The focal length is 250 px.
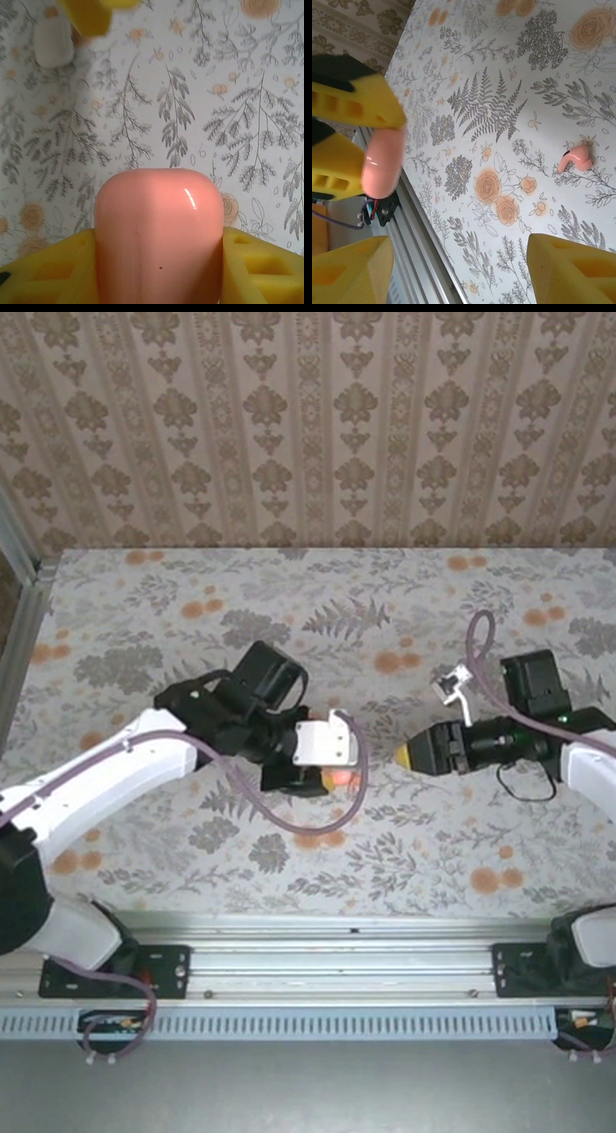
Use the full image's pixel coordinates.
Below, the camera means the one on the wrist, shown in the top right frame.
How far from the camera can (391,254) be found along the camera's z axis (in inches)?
3.62

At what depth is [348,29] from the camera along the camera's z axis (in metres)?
0.632

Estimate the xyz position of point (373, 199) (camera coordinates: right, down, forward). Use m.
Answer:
(-0.201, 0.105, 0.541)

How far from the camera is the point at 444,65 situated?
43.4 cm

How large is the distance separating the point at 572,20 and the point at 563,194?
177 millimetres

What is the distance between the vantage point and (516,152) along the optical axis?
10.86 inches

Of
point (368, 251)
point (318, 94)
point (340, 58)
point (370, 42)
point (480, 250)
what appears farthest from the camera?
point (370, 42)

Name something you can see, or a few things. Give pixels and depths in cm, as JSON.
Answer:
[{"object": "aluminium rail", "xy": [423, 246], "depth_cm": 37.5}]

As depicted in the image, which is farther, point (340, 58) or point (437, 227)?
point (437, 227)

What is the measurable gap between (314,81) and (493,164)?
0.695ft

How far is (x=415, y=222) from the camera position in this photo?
1.337ft

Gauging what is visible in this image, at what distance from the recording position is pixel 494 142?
0.304 metres

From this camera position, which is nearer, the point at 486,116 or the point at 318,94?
the point at 318,94

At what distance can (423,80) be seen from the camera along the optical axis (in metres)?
0.482

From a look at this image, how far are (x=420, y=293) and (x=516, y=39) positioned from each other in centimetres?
37.4

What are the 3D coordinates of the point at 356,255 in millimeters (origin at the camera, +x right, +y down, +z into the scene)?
(-33, 31, 73)

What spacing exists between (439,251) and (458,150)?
14.5 cm

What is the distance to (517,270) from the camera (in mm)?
245
